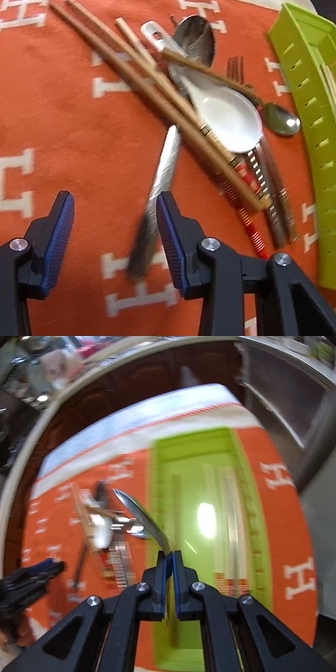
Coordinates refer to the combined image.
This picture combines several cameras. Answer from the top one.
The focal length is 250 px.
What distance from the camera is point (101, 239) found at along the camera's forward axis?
0.149 metres

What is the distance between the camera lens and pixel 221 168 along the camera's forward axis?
0.174 metres

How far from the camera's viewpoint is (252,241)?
0.183 meters

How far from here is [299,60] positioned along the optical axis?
0.208 metres

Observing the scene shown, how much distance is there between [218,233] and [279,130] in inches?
4.16

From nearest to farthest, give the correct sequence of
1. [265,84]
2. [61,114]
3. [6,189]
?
[6,189]
[61,114]
[265,84]

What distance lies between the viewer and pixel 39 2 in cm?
16.1

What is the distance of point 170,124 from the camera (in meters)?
0.178

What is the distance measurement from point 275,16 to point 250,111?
0.617 feet

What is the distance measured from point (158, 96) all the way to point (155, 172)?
54mm

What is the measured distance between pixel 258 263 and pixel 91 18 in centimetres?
20.2

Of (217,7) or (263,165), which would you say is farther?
(217,7)

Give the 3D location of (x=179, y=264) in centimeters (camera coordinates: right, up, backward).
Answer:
(0.5, -3.2, -7.8)

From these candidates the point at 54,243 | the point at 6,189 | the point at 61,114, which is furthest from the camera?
the point at 61,114

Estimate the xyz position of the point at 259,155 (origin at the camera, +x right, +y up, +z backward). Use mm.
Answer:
(75, 8, -195)

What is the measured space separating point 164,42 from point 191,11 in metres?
0.076

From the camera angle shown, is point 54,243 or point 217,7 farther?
point 217,7

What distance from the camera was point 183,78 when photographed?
0.586ft

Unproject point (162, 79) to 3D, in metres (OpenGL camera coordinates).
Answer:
(-0.003, 0.065, -0.178)

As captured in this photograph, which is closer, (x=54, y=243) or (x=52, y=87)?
(x=54, y=243)

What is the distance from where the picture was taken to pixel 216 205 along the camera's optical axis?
0.179 meters

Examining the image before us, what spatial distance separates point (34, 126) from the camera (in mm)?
146

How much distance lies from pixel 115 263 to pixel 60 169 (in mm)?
70
